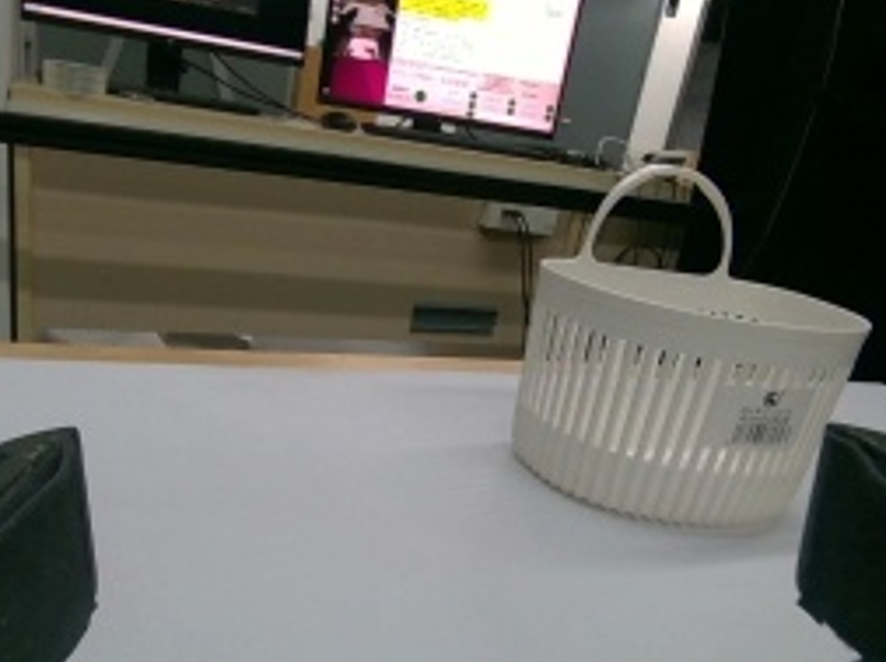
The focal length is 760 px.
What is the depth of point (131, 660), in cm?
22.2
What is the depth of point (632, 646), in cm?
26.4
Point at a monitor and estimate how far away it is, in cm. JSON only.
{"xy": [439, 54], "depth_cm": 178.2}
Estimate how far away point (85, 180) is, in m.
1.35
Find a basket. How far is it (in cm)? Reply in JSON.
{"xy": [688, 366], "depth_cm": 32.3}
